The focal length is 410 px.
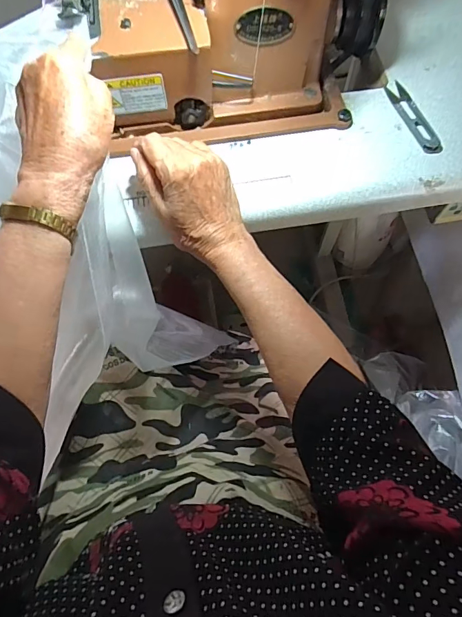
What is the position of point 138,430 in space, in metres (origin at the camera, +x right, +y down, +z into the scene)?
(-0.118, 0.157, 0.523)

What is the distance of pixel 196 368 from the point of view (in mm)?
647

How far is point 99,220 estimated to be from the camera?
0.352m

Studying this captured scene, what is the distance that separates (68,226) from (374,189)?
302 mm

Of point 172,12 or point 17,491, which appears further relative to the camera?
point 172,12

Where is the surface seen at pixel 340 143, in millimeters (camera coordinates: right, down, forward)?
(118, -176, 435)

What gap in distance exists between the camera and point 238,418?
54.7 cm

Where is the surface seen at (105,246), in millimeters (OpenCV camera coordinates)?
(-110, -55, 358)

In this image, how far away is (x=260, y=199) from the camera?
0.419 meters

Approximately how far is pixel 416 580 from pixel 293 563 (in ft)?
0.242

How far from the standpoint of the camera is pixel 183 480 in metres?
0.398

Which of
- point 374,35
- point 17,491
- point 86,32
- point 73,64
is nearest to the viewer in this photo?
point 17,491

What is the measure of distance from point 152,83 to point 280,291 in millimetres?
228

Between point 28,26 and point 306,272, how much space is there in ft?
2.885

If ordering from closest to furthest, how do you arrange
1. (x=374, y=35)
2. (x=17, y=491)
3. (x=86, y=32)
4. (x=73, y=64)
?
(x=17, y=491)
(x=73, y=64)
(x=86, y=32)
(x=374, y=35)

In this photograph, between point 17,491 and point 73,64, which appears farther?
point 73,64

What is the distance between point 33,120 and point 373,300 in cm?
102.3

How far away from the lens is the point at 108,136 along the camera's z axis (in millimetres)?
309

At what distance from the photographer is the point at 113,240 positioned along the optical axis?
1.191 ft

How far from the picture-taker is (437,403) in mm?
799

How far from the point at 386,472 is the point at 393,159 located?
12.55 inches

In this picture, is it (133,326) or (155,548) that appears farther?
(133,326)

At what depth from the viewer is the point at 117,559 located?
0.818 feet
